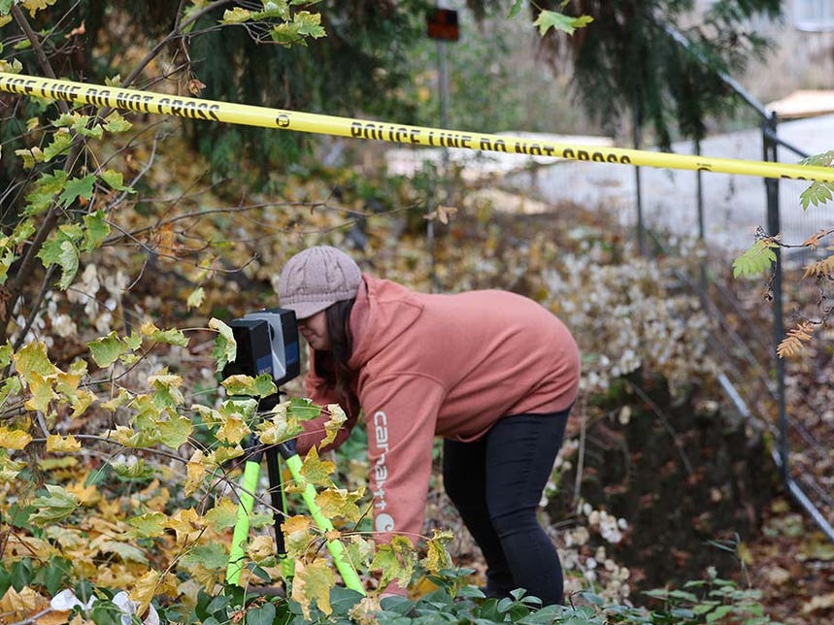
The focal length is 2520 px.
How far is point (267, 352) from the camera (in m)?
6.652
